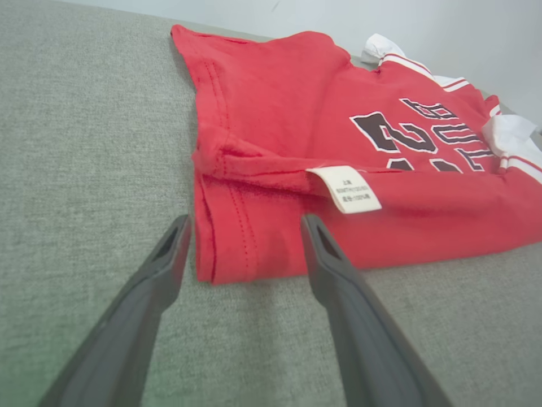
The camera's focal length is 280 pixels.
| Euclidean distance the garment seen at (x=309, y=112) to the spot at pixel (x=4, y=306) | 8.1 in |
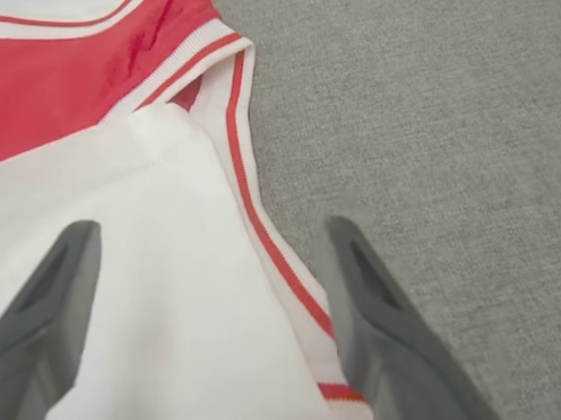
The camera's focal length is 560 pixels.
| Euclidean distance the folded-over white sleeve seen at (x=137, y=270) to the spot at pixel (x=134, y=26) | 4.9 in |
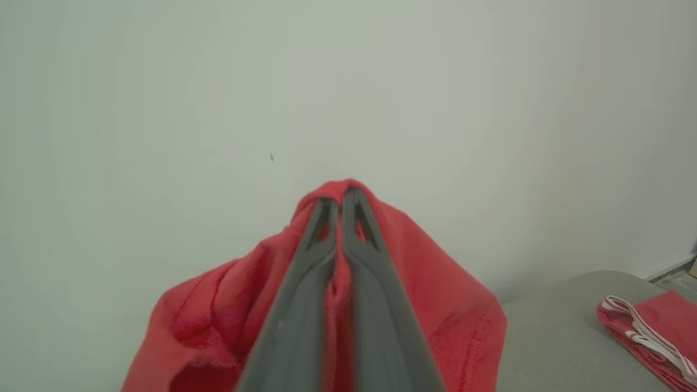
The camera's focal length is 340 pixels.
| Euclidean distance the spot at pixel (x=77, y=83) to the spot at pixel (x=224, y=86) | 5.6 in |
